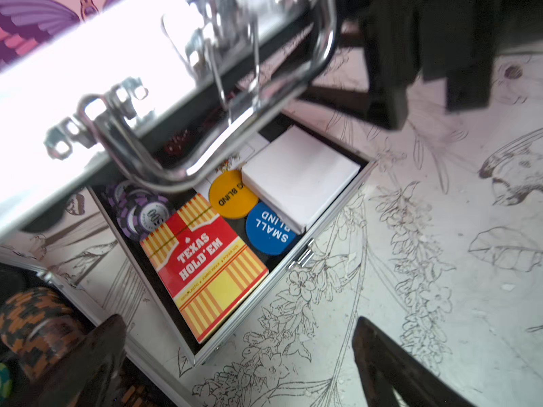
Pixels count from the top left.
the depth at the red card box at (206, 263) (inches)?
Close to 6.6 in.
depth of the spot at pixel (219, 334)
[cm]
The camera is 15.0 cm from the spot at pixel (219, 334).
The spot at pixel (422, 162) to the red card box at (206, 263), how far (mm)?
Close to 226 mm.
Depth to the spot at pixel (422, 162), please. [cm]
Close to 24.8 cm.
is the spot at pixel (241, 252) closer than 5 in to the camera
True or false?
false
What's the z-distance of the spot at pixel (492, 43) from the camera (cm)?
Roughly 9.3 cm.
